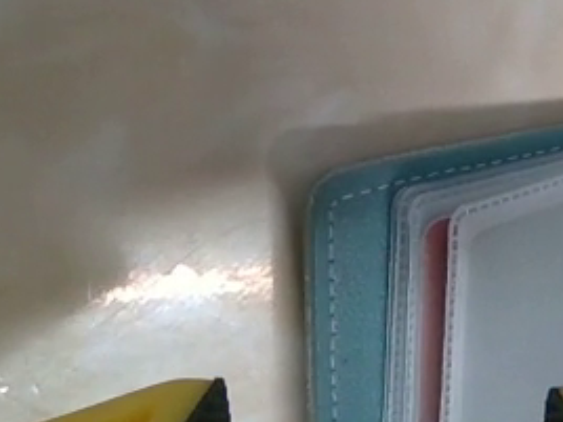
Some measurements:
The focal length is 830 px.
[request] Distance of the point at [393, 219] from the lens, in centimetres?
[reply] 11.7 cm
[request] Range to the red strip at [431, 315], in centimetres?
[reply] 12.5 cm
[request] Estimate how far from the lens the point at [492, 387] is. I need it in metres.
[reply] 0.136 m
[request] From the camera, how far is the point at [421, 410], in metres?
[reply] 0.132 m
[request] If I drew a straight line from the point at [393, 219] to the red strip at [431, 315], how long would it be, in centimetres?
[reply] 1.8 cm
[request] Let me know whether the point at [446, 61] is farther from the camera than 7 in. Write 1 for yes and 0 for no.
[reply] 0
